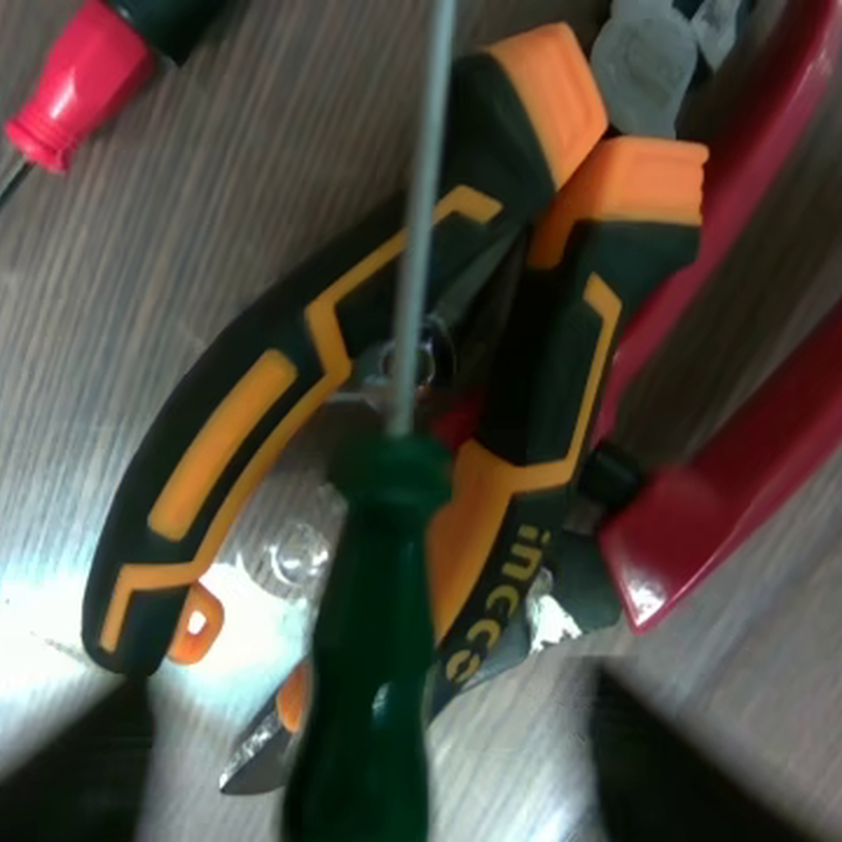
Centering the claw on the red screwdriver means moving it 3.5 cm left and 7.5 cm up.
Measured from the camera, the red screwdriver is 10.8 cm away.
